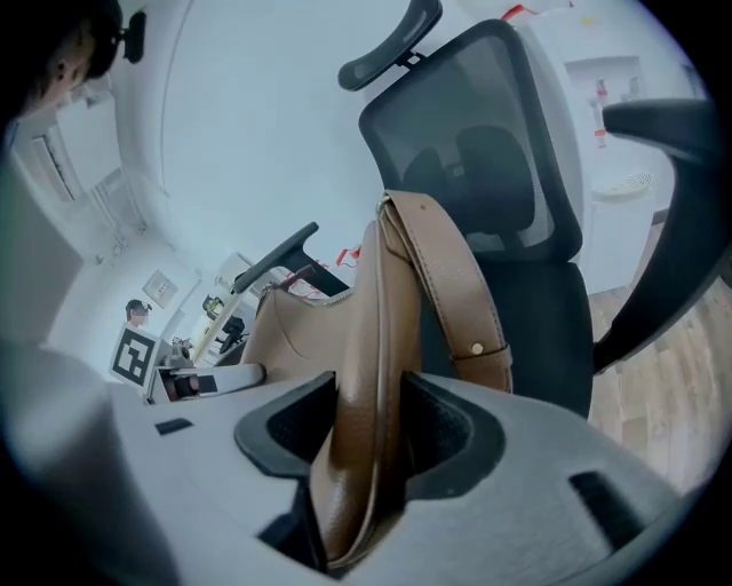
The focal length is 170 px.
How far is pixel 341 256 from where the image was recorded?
0.74 meters

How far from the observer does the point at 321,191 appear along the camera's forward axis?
2.399 ft

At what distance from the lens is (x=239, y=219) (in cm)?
105.0

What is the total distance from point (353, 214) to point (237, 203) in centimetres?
86.4

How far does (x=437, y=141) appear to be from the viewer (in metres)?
0.32

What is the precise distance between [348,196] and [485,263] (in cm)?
60.5

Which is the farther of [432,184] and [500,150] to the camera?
[432,184]

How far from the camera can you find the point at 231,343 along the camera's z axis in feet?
7.85

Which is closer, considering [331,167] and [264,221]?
[331,167]

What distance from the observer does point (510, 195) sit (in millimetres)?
267

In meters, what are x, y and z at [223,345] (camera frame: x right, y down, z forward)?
(-2.479, 0.994, 2.370)

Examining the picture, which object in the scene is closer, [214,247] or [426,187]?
[426,187]

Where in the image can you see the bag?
(378, 345)

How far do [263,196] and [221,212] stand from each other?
0.58 m

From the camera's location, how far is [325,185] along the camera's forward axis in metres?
0.70

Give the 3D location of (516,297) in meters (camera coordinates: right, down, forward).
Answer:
(0.306, 0.020, 0.293)

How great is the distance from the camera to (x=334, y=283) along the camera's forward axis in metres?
0.47

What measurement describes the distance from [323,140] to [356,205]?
307 mm
